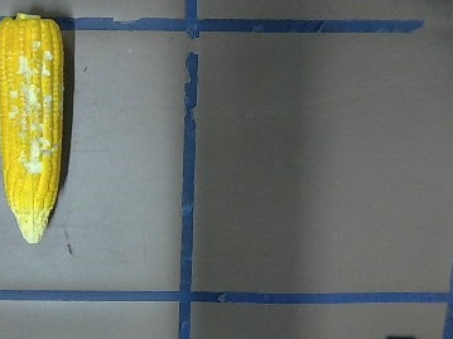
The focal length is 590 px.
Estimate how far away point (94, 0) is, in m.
0.467
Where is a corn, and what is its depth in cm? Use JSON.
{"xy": [29, 53], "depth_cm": 42.8}
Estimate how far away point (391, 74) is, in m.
0.483
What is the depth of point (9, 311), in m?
0.536
